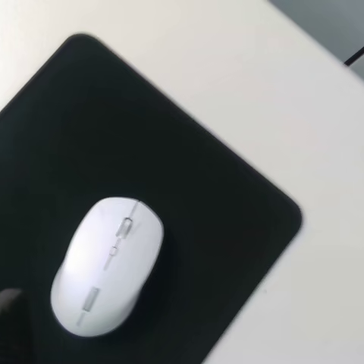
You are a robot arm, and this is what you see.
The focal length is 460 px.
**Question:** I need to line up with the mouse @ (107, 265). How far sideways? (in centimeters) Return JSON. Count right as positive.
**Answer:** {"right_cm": -6.2}

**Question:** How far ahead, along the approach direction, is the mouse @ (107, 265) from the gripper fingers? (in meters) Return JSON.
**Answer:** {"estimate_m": 0.168}

